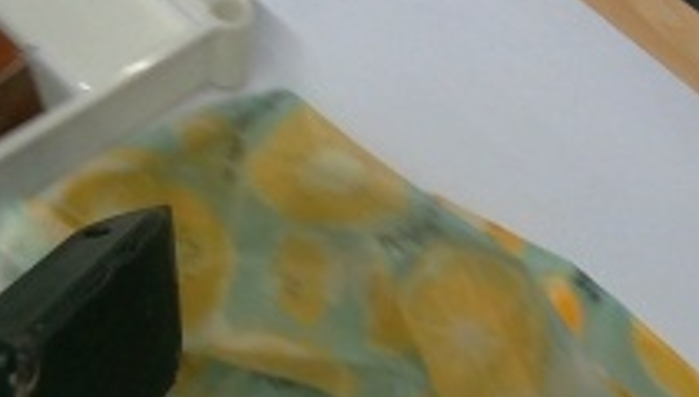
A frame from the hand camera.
The z-distance from the camera to the spot at pixel (349, 28) is 321mm.
Of the spot at pixel (578, 130) and the spot at pixel (329, 167), the one sitting further away is the spot at pixel (578, 130).
The camera's distance to the spot at pixel (207, 206) comes out to 212mm.
The distance between the lens and the spot at pixel (501, 315) is 190mm.
The camera sees the spot at pixel (11, 44) at a depth of 214mm.
